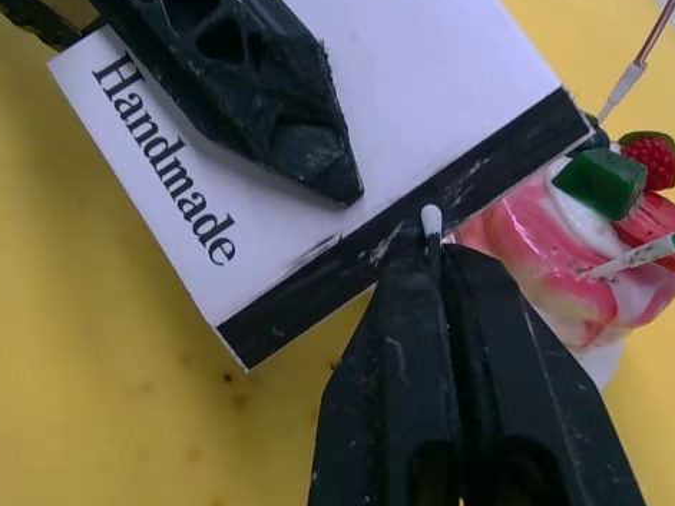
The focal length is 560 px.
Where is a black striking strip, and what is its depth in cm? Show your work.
Location: (538, 136)
Edge pixels: (232, 349), (577, 109)
Apparent size = sqrt((577 - 232)**2 + (349 - 109)**2) = 420 px
Actual size ~ 8.3 cm
Depth = focal length * actual size / apparent size = 560 * 8.3 / 420 = 11.1 cm
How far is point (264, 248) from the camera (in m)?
0.108
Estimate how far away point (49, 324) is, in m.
0.159
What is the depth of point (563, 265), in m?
0.182
